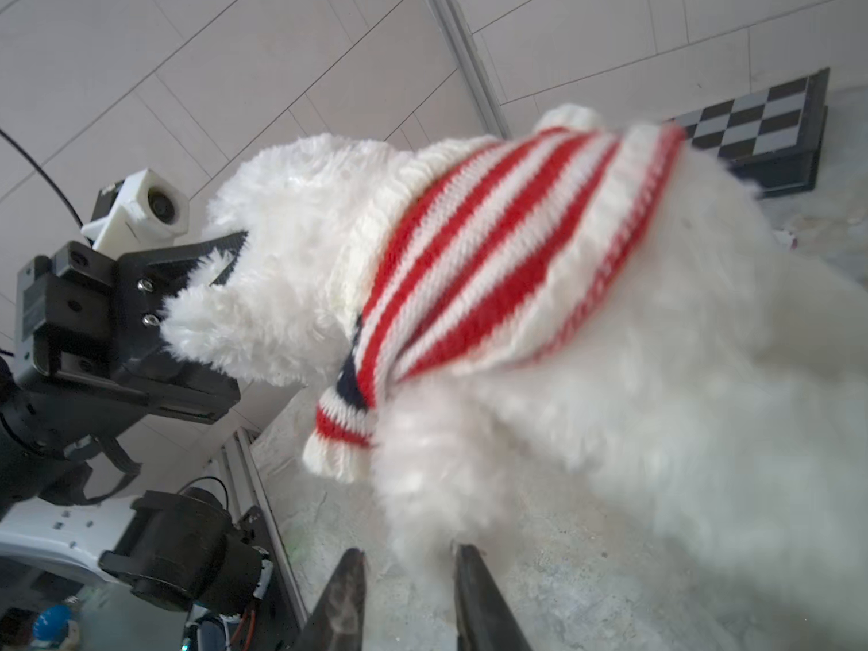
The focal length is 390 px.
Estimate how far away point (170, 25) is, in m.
0.521
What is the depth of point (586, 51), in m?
0.569
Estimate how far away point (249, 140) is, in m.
0.596
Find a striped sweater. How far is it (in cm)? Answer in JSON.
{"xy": [509, 249], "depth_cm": 9.5}
